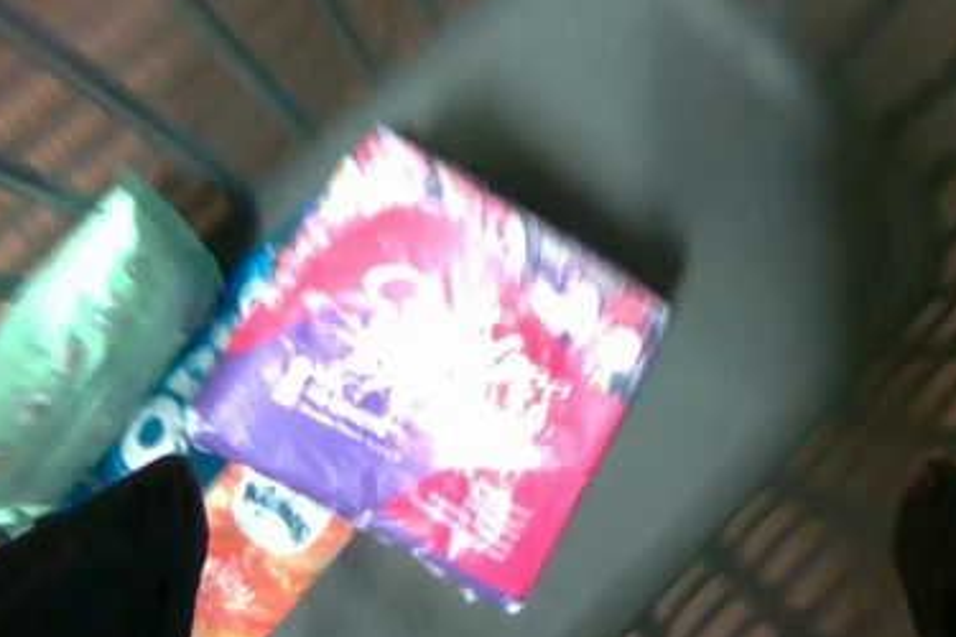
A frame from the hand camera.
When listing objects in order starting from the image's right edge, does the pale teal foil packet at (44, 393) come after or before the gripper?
After.
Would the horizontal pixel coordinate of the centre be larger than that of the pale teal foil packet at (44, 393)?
Yes.
